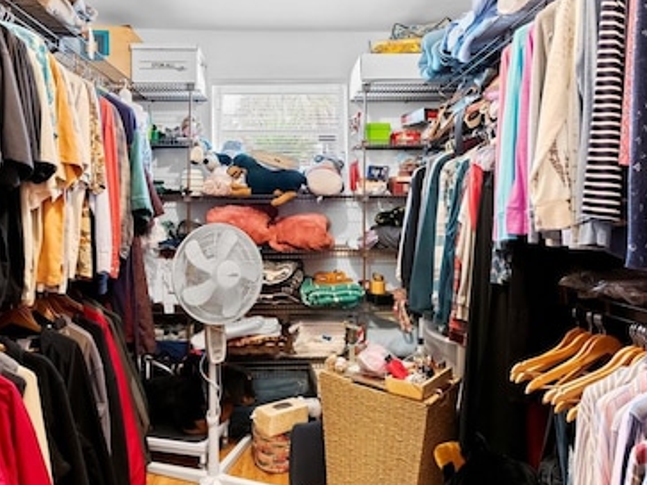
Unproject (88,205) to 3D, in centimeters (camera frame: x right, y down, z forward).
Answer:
(-83, -13, 191)

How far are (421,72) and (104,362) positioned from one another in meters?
2.21

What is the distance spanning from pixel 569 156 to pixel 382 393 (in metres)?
1.27

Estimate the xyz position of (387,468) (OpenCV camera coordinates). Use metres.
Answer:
(0.24, 0.86, 2.18)

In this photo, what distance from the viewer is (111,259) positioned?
2.02 metres

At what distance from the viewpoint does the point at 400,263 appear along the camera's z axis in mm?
2688

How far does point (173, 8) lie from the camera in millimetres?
3153

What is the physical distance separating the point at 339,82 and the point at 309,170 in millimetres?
739

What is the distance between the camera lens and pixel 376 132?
3.47 meters

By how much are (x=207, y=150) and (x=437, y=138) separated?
137 cm

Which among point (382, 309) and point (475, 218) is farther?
point (382, 309)

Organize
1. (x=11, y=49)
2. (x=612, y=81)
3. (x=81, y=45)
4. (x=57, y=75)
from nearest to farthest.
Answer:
1. (x=612, y=81)
2. (x=11, y=49)
3. (x=57, y=75)
4. (x=81, y=45)

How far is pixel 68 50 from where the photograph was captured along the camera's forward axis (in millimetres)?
2391

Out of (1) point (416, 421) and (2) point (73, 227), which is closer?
(2) point (73, 227)

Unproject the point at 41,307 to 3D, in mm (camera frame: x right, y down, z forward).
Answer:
(-1052, 241, 2031)

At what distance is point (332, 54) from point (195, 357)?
212 centimetres

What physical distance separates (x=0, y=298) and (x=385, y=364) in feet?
4.78

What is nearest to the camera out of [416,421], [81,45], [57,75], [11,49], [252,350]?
[11,49]

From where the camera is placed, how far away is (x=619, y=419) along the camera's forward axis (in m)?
1.12

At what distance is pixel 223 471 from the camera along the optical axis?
8.30ft

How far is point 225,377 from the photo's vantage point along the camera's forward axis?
314 centimetres

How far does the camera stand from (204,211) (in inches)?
139

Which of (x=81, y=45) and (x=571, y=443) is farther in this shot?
(x=81, y=45)
